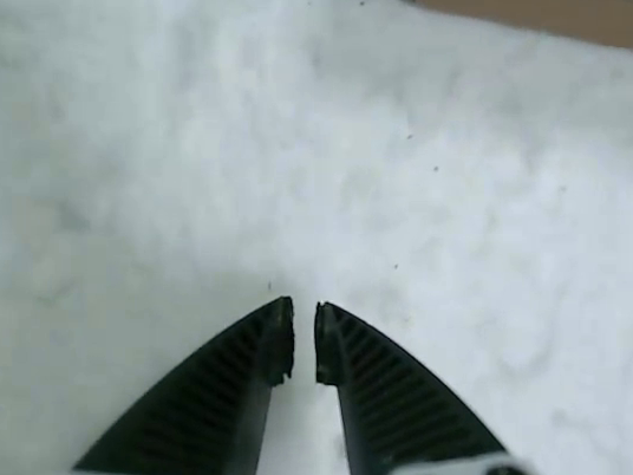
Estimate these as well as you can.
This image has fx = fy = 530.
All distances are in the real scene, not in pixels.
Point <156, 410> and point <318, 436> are 2.6 inches apart.
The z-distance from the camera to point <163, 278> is 6.0 inches.
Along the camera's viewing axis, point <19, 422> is 5.8 inches out.
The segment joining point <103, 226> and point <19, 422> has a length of 2.3 inches.
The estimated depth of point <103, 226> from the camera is 6.1 inches.
